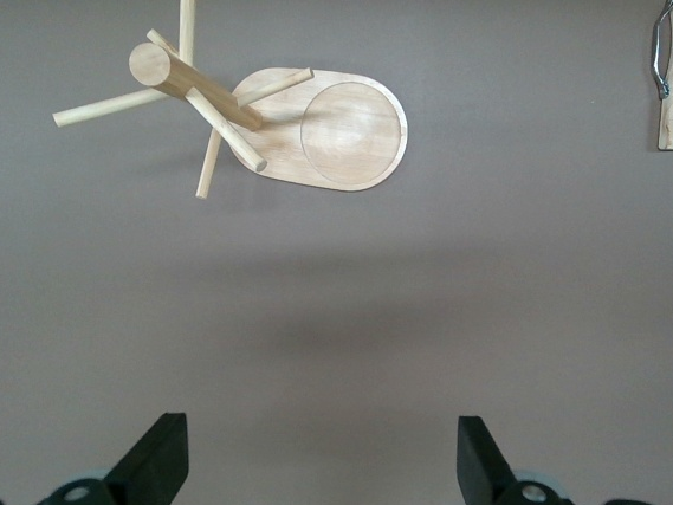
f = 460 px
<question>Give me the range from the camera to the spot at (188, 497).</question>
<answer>64.1 centimeters</answer>
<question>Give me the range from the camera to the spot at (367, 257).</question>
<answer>57.7 centimeters</answer>
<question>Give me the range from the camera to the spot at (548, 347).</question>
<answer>59.2 centimeters</answer>
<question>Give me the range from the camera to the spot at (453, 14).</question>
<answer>52.6 centimeters</answer>
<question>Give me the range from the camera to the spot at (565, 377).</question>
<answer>59.8 centimeters</answer>
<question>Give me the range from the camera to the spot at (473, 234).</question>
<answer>56.9 centimeters</answer>
